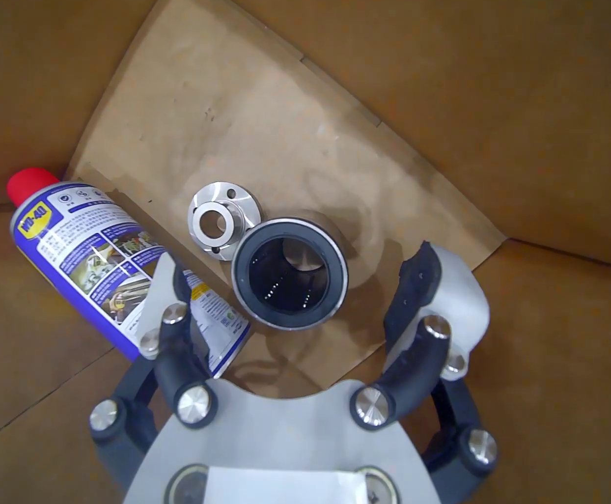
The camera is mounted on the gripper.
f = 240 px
Verify: pixel x=240, y=465 has smaller depth from the camera than pixel x=341, y=327. Write 1 for yes and 0 for no.
=> 1
In the actual world, pixel x=162, y=341 is how far from the brown cardboard box located at x=478, y=68?
=> 0.128 m
Which one is deeper in the image, pixel x=530, y=437 or pixel x=278, y=389?
=> Pixel x=278, y=389
The brown cardboard box located at x=478, y=68 — depth?
=> 0.063 m
Report the depth value at pixel x=162, y=341.
=> 0.072 m
